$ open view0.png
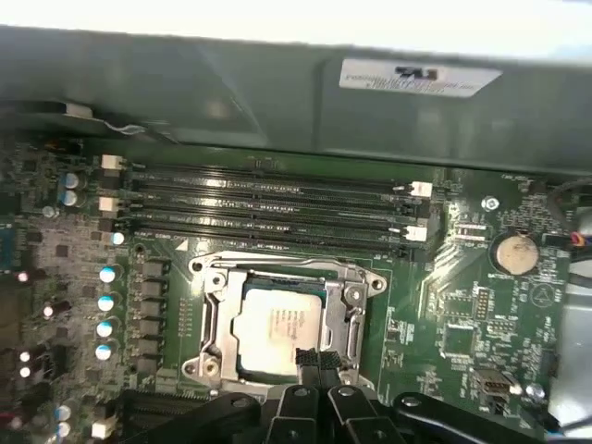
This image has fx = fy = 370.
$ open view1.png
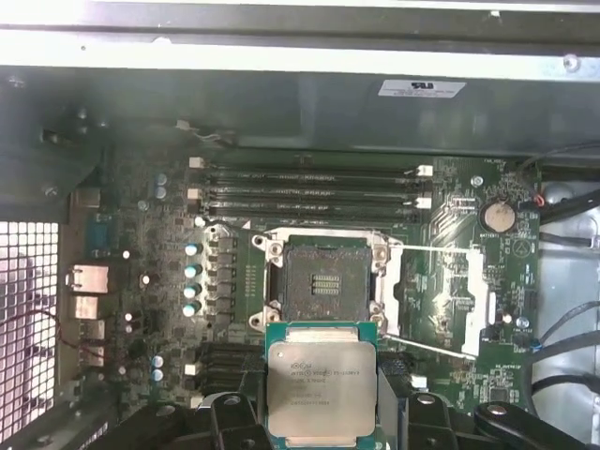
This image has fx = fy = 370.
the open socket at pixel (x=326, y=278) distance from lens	0.253 meters.
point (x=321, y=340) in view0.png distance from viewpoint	0.187 meters.
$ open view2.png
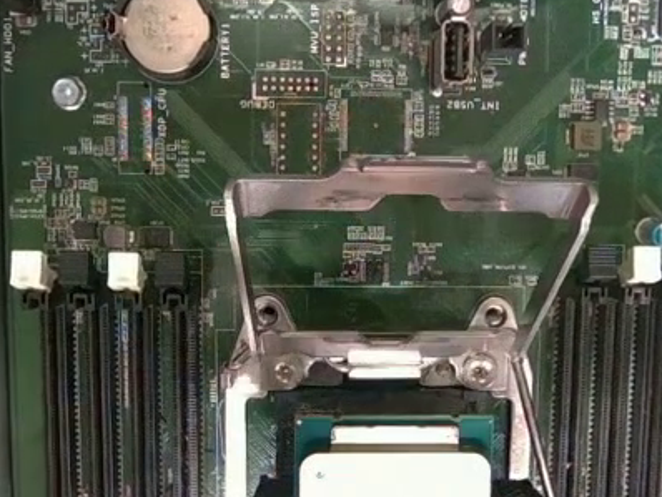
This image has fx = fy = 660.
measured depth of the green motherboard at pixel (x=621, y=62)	0.158 meters.
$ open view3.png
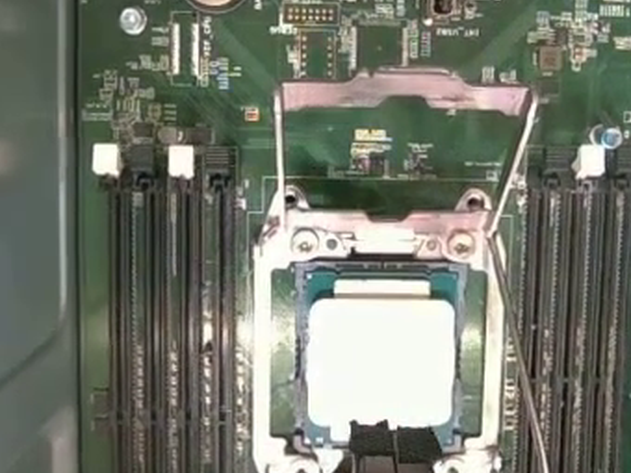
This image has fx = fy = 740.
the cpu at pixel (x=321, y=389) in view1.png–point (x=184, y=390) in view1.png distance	0.156 meters.
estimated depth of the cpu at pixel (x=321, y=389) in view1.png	0.142 meters.
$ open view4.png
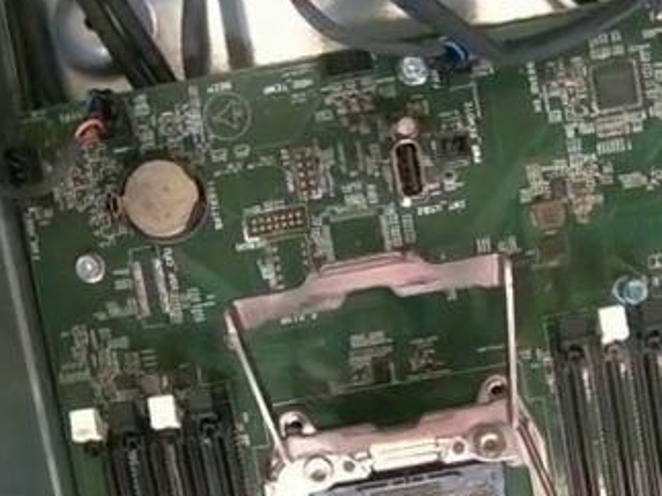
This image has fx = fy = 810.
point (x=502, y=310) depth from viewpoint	0.216 meters.
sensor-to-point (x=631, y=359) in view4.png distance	0.207 meters.
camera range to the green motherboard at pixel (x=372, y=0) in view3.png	0.213 meters.
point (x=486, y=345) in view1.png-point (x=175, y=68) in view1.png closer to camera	Point (x=175, y=68) in view1.png.
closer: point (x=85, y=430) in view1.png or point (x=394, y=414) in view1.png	Point (x=394, y=414) in view1.png.
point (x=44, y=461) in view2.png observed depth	0.163 meters.
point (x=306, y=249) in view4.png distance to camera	0.221 meters.
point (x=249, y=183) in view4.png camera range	0.223 meters.
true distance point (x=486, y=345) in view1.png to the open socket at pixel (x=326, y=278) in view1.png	0.119 meters.
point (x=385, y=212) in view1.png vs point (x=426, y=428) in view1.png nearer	Point (x=426, y=428) in view1.png.
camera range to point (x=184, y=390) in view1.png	0.259 meters.
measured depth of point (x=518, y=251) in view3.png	0.224 meters.
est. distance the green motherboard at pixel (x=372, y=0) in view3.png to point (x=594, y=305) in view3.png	0.115 meters.
